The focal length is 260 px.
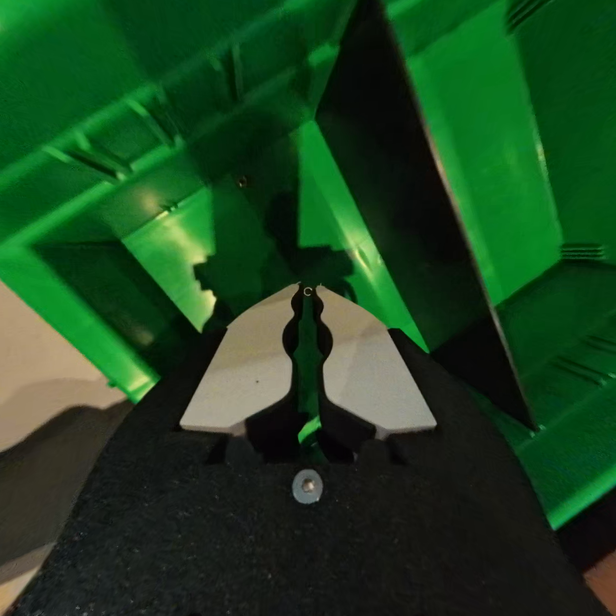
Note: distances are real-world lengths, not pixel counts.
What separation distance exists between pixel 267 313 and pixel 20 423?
17.2cm

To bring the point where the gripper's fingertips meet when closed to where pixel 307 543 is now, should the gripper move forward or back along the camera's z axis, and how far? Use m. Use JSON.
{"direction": "back", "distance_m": 0.101}

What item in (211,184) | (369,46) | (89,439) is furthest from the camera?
(89,439)

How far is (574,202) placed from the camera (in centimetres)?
17.9

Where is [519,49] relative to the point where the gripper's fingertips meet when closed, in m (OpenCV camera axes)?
(0.128, -0.147, 0.014)

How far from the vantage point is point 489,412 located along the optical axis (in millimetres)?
152

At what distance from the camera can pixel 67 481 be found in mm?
165

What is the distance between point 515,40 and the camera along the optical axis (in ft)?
0.511

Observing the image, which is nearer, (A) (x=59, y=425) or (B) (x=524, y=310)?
(A) (x=59, y=425)

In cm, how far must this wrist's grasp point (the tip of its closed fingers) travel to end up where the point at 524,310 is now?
16.6

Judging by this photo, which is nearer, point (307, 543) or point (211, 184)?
point (307, 543)

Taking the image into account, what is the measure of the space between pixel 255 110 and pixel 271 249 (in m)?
0.069

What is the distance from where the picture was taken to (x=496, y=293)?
0.653 feet

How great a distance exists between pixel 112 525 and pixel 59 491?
0.189 metres

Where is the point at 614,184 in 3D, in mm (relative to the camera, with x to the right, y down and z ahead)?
(186, -75, 157)

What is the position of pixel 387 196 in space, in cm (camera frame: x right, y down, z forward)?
(3.8, -5.3, 12.3)

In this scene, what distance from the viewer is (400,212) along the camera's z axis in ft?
0.398

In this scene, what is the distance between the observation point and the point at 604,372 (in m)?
0.139

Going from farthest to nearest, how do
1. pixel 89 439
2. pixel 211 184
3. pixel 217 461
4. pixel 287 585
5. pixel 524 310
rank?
pixel 524 310, pixel 89 439, pixel 211 184, pixel 217 461, pixel 287 585

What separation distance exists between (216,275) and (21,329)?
0.349 ft

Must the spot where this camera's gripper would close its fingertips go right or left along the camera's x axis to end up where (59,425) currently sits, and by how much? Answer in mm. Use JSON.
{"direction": "left", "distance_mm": 150}

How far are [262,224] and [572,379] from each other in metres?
0.195

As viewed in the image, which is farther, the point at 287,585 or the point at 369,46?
the point at 369,46

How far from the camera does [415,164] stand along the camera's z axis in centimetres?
9.6

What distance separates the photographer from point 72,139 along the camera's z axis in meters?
0.066

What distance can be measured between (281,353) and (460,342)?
0.372ft

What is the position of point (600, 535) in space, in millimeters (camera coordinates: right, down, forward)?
(270, 210, 239)
